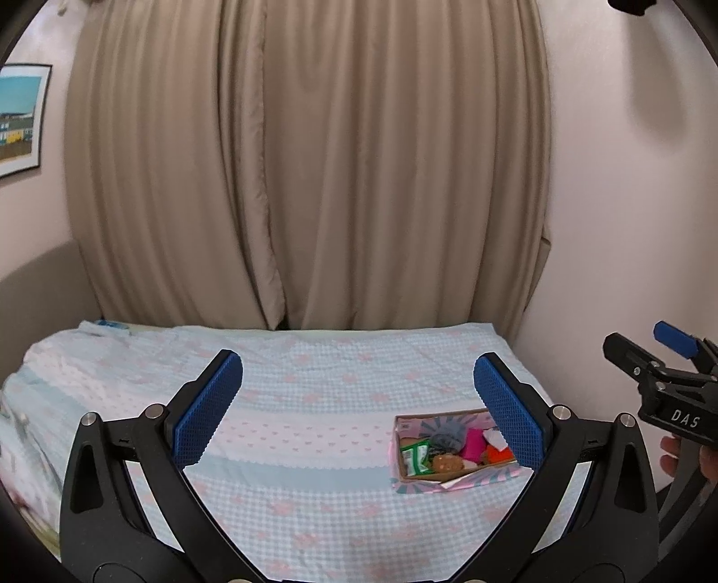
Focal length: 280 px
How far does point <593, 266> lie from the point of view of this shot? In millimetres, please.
629 mm
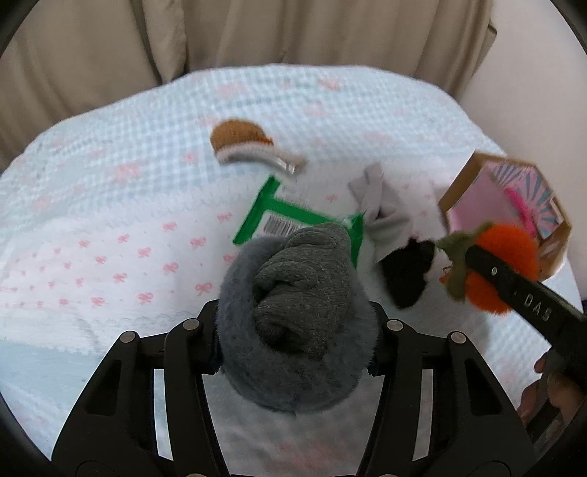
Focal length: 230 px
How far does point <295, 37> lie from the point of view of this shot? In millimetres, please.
445 mm
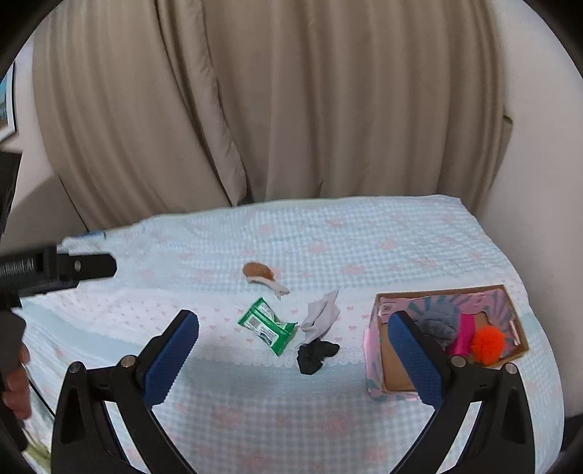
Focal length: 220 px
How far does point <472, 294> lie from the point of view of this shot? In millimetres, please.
310 mm
